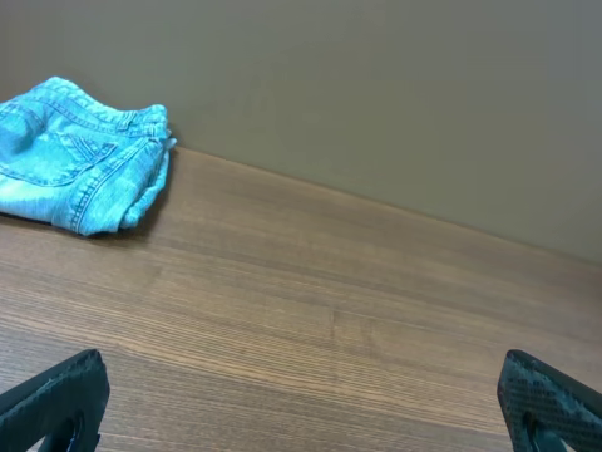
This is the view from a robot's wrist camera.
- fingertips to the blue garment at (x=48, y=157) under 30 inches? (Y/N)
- Y.
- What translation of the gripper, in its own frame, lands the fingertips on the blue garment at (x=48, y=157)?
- Left by 10.6 inches / down by 1.9 inches / forward by 13.4 inches.
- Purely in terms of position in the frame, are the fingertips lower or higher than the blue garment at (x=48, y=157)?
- Lower.
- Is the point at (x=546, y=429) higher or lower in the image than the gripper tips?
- Lower.
